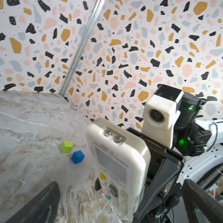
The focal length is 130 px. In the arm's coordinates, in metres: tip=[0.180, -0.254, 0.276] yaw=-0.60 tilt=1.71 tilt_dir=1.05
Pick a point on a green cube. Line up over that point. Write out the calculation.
Green cube: pixel (66, 147)
Where the gripper would land: (119, 189)
Error right in the image ~ -0.082 m
Error up in the image ~ 0.325 m
Image right, in the arm's axes = (cos(yaw), sin(yaw)) = (cos(-0.60), sin(-0.60)) = (0.825, -0.565)
Image up, in the arm's axes = (-sin(yaw), cos(yaw)) = (0.565, 0.825)
Move = error right * image right + error up * image up = -0.082 * (0.825, -0.565) + 0.325 * (0.565, 0.825) = (0.116, 0.314) m
Goal = tip + move = (0.180, -0.254) + (0.116, 0.314) = (0.296, 0.060) m
Distance to move = sqrt(0.116**2 + 0.314**2) = 0.335 m
Already lined up (within 0.02 m)? 0.335 >= 0.02, so no
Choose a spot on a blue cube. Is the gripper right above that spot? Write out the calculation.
Blue cube: pixel (77, 157)
Where the gripper would land: (119, 189)
Error right in the image ~ -0.032 m
Error up in the image ~ 0.307 m
Image right, in the arm's axes = (cos(yaw), sin(yaw)) = (cos(-0.60), sin(-0.60)) = (0.825, -0.565)
Image up, in the arm's axes = (-sin(yaw), cos(yaw)) = (0.565, 0.825)
Move = error right * image right + error up * image up = -0.032 * (0.825, -0.565) + 0.307 * (0.565, 0.825) = (0.147, 0.271) m
Goal = tip + move = (0.180, -0.254) + (0.147, 0.271) = (0.327, 0.017) m
Distance to move = sqrt(0.147**2 + 0.271**2) = 0.308 m
Lined up (within 0.02 m)? 0.308 >= 0.02, so no
